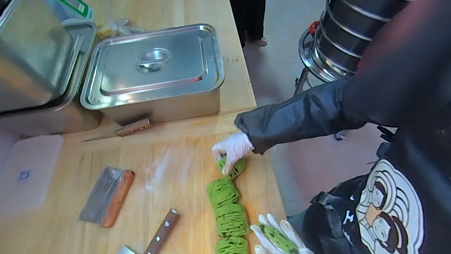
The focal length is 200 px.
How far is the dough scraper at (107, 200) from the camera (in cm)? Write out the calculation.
Edges: (119, 169), (95, 223)
Physical size ≈ 16.1 cm
Size in the image = √((119 - 95)² + (223 - 169)²) = 59 px
Distance from the camera = focal length · physical size / size in the image = 200 · 16.1 / 59 = 54.6 cm
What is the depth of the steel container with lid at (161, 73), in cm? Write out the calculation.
Edges: (80, 93), (224, 71)
Physical size ≈ 47.6 cm
Size in the image = √((224 - 80)² + (93 - 71)²) = 146 px
Distance from the camera = focal length · physical size / size in the image = 200 · 47.6 / 146 = 65.2 cm
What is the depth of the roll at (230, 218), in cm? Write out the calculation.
Edges: (232, 203), (232, 236)
Physical size ≈ 8.0 cm
Size in the image = 236 - 203 = 33 px
Distance from the camera = focal length · physical size / size in the image = 200 · 8.0 / 33 = 48.5 cm
